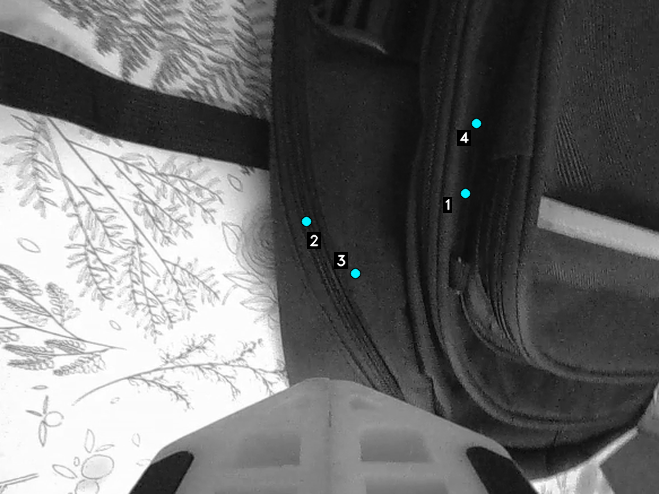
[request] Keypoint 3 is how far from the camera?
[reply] approx. 17.9 centimetres
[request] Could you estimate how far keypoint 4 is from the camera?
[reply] approx. 15.0 centimetres
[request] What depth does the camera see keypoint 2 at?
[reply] approx. 18.0 centimetres
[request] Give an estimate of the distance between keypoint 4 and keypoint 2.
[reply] approx. 7.4 centimetres
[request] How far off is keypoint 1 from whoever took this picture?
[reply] approx. 15.5 centimetres
